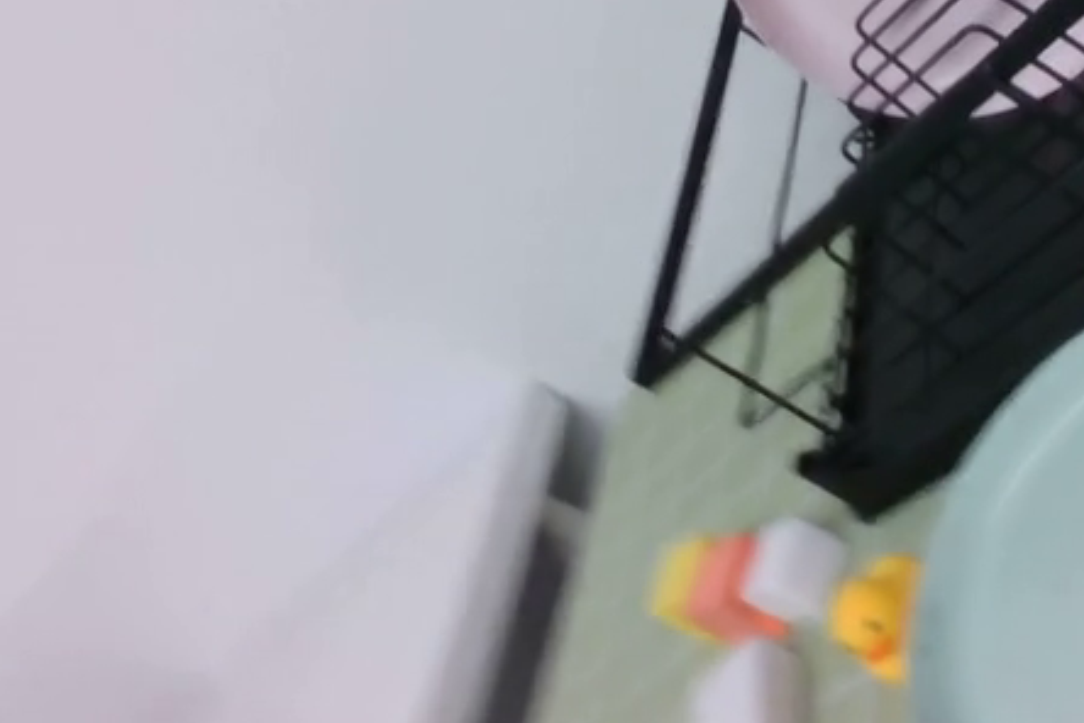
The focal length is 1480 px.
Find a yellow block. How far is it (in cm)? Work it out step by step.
Position in the image: (679, 558)
Edges: (679, 628), (681, 543)
Size in pixels = sqrt((681 - 679)**2 + (628 - 543)**2) = 85 px
Real size ~ 3.9 cm
Distance from the camera = focal length * real size / size in pixels = 1480 * 3.9 / 85 = 67.9 cm
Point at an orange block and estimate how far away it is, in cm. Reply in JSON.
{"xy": [719, 606], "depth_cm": 65.0}
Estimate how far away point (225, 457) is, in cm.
115.6
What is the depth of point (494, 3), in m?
0.831
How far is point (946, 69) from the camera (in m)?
0.664
